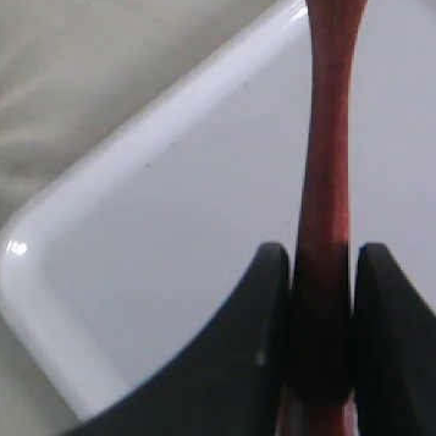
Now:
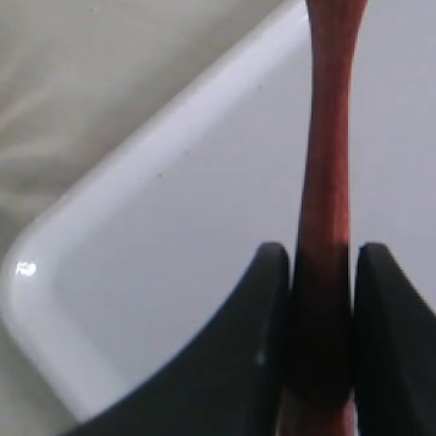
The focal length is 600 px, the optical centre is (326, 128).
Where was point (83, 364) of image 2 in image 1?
[70, 341]
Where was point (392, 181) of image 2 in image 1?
[369, 177]
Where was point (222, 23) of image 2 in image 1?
[213, 23]
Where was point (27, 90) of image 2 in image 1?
[22, 79]
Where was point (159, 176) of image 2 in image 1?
[148, 165]
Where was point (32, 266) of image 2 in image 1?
[22, 247]
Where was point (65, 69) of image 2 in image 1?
[59, 60]
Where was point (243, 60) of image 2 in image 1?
[232, 58]
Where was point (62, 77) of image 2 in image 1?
[57, 68]
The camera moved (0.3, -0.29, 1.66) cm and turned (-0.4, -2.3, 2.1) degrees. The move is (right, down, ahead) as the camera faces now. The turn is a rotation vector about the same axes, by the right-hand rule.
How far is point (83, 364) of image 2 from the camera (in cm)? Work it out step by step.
In image 1: (70, 341)
Lens distortion: small
With the camera's turn undone = (70, 341) rotated by (0.4, 2.3, -2.1) degrees = (106, 342)
Parallax in x = 106 - 83 = 23 px
Pixels from centre = 106 - 326 = -220 px
Depth = (focal length * move right - pixels from centre * move ahead) / parallax = (600 * 0.3 - (-220) * 1.66) / 23 = (180 - (-365.2)) / 23 = 545.2 / 23 = 23.7 cm
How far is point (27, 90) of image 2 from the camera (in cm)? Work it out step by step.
In image 1: (22, 79)
Lens distortion: small
With the camera's turn undone = (22, 79) rotated by (0.4, 2.3, -2.1) degrees = (50, 86)
Parallax in x = 50 - 27 = 23 px
Pixels from centre = 50 - 326 = -276 px
Depth = (focal length * move right - pixels from centre * move ahead) / parallax = (600 * 0.3 - (-276) * 1.66) / 23 = (180 - (-458.16)) / 23 = 638.16 / 23 = 27.7 cm
